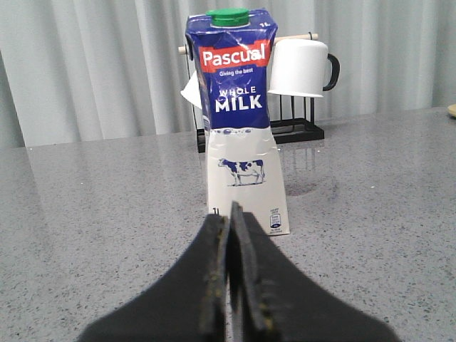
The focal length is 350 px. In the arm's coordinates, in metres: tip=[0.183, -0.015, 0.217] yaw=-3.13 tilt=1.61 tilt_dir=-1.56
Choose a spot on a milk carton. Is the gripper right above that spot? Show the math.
Milk carton: at (230, 39)
Where the gripper would land: below the picture
Offset right in the picture: about 0.005 m
Offset up in the picture: about 0.182 m
Picture right, in the arm's axes = (cos(yaw), sin(yaw)) = (cos(-3.13), sin(-3.13)) = (-1.000, -0.012)
Picture up, in the arm's axes = (-sin(yaw), cos(yaw)) = (0.012, -1.000)
Move = offset right * picture right + offset up * picture up = 0.005 * (-1.000, -0.012) + 0.182 * (0.012, -1.000) = (-0.003, -0.182) m
Target = tip + move = (0.183, -0.015) + (-0.003, -0.182) = (0.180, -0.197) m
Distance to move = sqrt((-0.003)^2 + (-0.182)^2) = 0.182 m
Lined up (within 0.02 m)? 0.182 >= 0.02, so no
